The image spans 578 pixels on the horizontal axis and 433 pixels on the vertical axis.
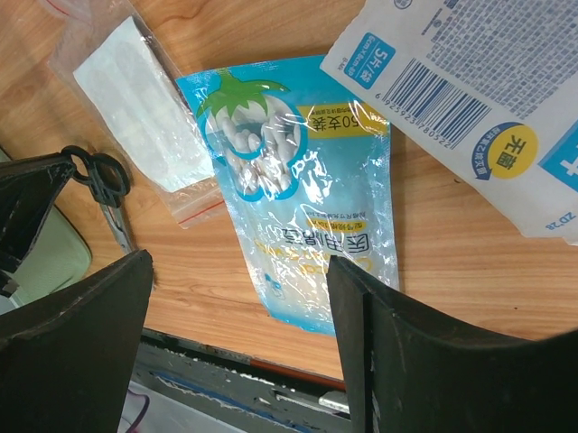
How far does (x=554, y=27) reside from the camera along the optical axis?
0.101 metres

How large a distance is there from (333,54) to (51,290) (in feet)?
1.161

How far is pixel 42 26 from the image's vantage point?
21.7 centimetres

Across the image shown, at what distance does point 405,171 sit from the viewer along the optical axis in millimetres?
161

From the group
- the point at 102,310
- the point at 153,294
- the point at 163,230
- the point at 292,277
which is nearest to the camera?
the point at 102,310

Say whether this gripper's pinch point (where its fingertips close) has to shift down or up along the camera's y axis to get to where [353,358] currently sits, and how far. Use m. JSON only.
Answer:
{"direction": "down", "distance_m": 0.023}

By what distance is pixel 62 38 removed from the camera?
213 mm

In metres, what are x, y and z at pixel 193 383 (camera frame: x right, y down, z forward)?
(-0.116, 0.202, 0.458)

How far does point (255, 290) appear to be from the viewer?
25.1cm

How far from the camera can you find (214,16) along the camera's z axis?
0.161m

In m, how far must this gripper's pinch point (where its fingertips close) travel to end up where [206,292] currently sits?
0.171

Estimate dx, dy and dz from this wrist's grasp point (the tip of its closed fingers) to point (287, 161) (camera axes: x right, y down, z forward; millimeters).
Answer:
(19, -41, 21)

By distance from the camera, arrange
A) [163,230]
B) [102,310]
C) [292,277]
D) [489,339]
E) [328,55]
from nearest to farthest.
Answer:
1. [489,339]
2. [102,310]
3. [328,55]
4. [292,277]
5. [163,230]

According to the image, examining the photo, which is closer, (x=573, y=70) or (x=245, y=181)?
(x=573, y=70)

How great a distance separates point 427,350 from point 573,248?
4.49 inches

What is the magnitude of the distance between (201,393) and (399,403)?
43.2 cm

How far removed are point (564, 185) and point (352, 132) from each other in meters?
0.068

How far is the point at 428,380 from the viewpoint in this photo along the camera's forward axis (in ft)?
0.212

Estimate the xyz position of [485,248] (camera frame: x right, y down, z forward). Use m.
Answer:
(0.079, 0.013, 0.164)

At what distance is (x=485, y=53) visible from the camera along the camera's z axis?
10.9 cm

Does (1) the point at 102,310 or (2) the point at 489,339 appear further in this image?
(1) the point at 102,310

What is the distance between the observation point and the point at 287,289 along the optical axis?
0.227 meters

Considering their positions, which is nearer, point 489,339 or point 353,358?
point 489,339

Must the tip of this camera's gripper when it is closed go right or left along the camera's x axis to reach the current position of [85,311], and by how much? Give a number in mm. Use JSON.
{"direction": "left", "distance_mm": 29}

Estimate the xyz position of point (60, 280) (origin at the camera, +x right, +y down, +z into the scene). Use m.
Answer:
(-0.226, 0.064, 0.363)

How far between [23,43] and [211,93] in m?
0.163

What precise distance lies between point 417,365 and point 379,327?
0.020m
